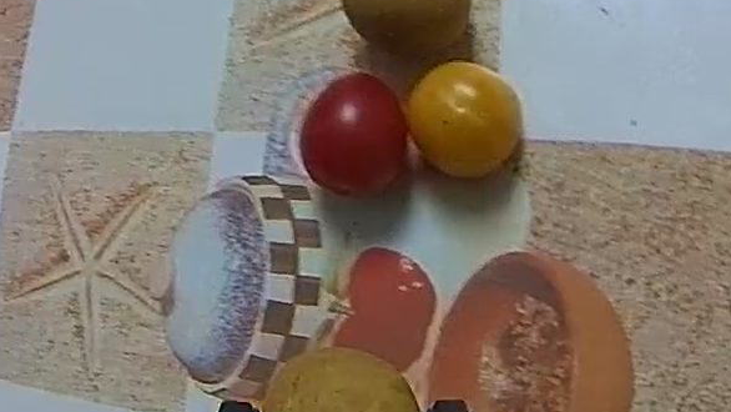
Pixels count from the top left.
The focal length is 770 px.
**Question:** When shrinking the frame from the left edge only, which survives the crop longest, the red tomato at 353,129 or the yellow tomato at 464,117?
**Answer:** The yellow tomato

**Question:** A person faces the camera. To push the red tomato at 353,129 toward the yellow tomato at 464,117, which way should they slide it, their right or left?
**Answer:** Left

